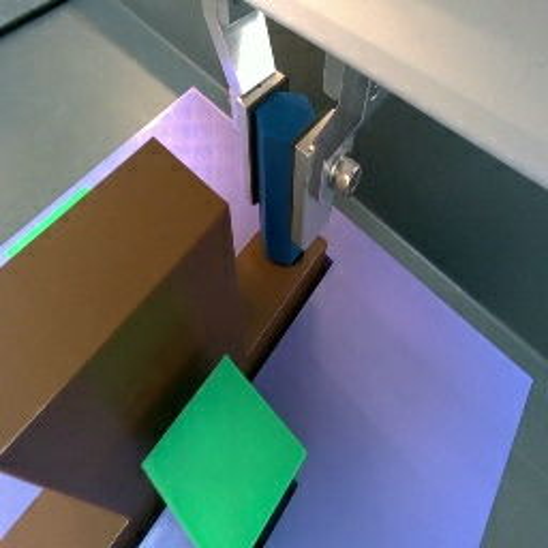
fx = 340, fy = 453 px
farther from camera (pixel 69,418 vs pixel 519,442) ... Pixel 519,442.
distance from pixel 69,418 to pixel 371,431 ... 12 centimetres.
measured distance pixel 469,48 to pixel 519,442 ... 21 centimetres.
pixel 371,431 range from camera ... 14 centimetres.
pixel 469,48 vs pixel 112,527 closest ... Pixel 469,48.
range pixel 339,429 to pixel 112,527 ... 9 centimetres.
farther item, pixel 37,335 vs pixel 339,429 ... Pixel 339,429.
